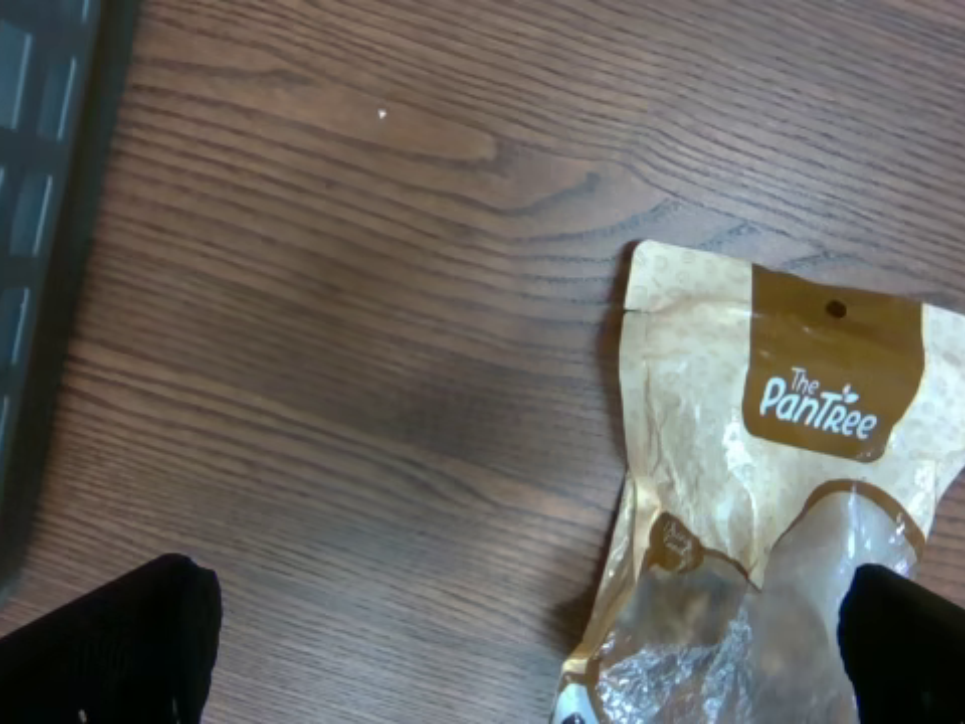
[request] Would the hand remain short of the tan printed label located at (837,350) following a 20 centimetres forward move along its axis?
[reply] no
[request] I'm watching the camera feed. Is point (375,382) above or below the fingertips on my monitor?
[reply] above
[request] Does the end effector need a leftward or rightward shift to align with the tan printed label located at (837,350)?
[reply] right
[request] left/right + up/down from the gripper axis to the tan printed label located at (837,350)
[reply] 11.1 centimetres to the right; 2.4 centimetres down
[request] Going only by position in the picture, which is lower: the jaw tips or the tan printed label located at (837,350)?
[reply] the jaw tips
